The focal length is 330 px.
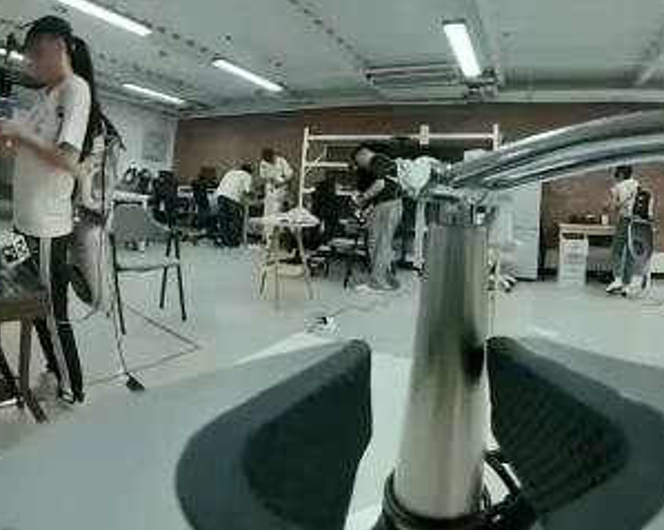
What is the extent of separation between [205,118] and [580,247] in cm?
622.3

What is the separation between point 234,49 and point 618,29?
480.7cm

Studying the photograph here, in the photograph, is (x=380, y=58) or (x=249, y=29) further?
(x=380, y=58)

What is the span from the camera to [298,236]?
123.42 inches

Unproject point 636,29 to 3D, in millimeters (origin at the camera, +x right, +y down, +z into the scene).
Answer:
(2978, -2226, 1851)

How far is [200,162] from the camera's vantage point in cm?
574.2

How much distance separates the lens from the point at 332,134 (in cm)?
477.6

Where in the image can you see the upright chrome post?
[445, 296]

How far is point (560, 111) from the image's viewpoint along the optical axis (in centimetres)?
333.5

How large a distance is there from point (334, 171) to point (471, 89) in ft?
7.54

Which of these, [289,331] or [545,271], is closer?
[289,331]

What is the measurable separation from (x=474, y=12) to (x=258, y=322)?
11.055 ft

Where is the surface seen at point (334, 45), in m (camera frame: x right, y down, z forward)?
(-0.093, -2.624, 3.523)

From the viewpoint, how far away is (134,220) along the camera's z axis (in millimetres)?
2391

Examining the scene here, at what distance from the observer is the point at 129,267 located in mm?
2164

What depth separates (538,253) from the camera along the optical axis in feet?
12.13

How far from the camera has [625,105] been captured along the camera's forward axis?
2.90 meters

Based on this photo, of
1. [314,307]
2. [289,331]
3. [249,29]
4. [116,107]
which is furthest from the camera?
[116,107]
